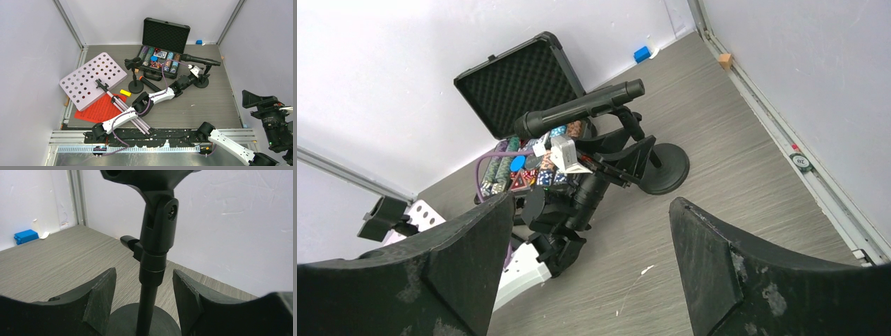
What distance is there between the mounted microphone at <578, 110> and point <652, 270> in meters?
roughly 0.298 meters

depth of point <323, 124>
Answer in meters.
roughly 0.902 meters

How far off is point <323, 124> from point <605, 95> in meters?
roughly 0.933 meters

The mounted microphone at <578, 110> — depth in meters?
roughly 0.477 meters

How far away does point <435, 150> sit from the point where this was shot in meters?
roughly 1.024 meters

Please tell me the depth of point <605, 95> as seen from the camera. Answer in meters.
roughly 0.458 meters

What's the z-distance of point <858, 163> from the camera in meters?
roughly 0.385 meters

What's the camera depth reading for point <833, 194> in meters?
roughly 0.482 meters

